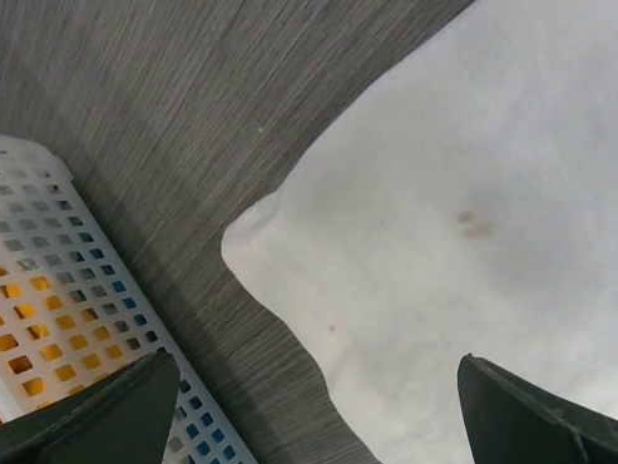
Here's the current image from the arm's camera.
how far is the holey basket at pixel (35, 301) in front of gripper along the direction its pointing
Spell it out.
=> Six centimetres
Looking at the image, does the holey basket at pixel (35, 301) sit to the right of the end effector? Reply YES or NO.
=> NO
